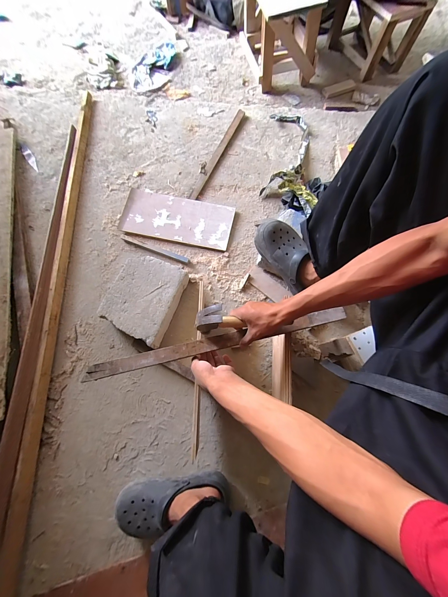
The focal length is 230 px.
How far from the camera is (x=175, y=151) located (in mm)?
951

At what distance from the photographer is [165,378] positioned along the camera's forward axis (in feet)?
2.273

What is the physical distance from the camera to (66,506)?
606 millimetres

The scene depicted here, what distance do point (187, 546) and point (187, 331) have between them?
0.467 metres

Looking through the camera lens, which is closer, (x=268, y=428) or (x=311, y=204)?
(x=268, y=428)

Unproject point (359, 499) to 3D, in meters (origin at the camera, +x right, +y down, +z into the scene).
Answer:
(0.135, 0.201, 0.230)

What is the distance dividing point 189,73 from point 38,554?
187.7cm

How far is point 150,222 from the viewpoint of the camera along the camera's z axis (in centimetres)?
82.8

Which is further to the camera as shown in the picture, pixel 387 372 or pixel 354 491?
pixel 387 372

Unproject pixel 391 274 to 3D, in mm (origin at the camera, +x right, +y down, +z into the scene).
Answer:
(249, -36, 342)

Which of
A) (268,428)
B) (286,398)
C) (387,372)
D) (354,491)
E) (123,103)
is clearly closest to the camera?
(354,491)

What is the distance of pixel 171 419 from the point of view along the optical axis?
2.153 feet

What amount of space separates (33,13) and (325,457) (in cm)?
243.0

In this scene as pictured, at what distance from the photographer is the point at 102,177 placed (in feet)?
3.021

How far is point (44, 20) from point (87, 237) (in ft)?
4.901

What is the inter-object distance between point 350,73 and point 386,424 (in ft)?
5.039

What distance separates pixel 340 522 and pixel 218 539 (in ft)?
0.576

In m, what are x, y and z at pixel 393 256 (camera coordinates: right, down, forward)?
(0.246, -0.061, 0.334)

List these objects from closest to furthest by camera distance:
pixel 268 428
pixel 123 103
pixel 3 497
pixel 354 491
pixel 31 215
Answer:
pixel 354 491 < pixel 268 428 < pixel 3 497 < pixel 31 215 < pixel 123 103

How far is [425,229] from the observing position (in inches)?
12.34

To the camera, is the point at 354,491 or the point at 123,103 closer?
the point at 354,491

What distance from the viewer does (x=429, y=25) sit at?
1.246 metres

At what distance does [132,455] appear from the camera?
0.632 metres
